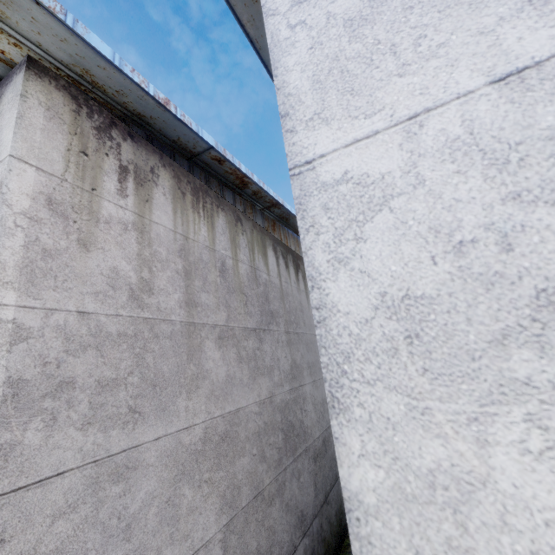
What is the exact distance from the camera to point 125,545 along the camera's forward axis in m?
2.61

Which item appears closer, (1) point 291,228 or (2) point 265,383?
(2) point 265,383

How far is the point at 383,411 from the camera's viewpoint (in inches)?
31.0

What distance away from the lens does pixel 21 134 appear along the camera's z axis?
2656mm

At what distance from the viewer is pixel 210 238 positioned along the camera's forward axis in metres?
5.04

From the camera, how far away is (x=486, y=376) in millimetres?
702

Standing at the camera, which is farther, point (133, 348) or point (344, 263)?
point (133, 348)

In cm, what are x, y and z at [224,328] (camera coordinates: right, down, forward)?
(-92, 87, 477)

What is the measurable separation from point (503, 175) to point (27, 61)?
4316 millimetres

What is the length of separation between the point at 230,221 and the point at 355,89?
498 centimetres

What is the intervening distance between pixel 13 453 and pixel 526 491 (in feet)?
10.0

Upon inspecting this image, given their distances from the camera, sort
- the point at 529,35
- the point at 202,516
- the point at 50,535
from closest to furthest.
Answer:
1. the point at 529,35
2. the point at 50,535
3. the point at 202,516

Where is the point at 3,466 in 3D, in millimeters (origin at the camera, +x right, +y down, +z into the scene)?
(-1995, 1375, 2023)

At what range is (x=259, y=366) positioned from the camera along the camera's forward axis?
5504 mm

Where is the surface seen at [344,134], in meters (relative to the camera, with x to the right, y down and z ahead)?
(0.25, -0.53, 1.03)

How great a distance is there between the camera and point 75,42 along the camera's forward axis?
9.43ft

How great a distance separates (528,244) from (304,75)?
104cm

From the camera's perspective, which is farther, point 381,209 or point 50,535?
point 50,535

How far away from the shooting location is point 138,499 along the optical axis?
2814 mm

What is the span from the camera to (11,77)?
2971 millimetres

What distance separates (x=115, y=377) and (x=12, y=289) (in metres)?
1.23

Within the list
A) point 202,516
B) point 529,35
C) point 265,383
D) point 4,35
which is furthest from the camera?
point 265,383

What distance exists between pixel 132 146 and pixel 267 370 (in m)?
4.58
